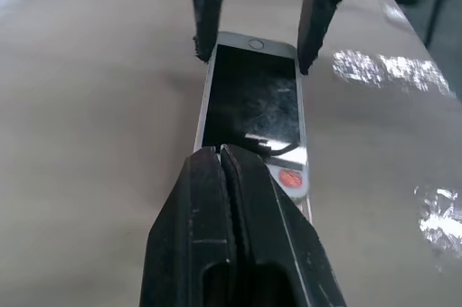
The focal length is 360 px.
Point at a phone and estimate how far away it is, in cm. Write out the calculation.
Location: (251, 108)
Opposite edges: (202, 106), (304, 125)
Span in the image = √((304 - 202)² + (125 - 106)²) = 104 px
Physical span ≈ 5.6 cm
Distance from the camera = focal length · physical span / span in the image = 360 · 5.6 / 104 = 19.4 cm
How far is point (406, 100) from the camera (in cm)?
26.6
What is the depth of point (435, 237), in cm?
18.6
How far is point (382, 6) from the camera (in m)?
0.37
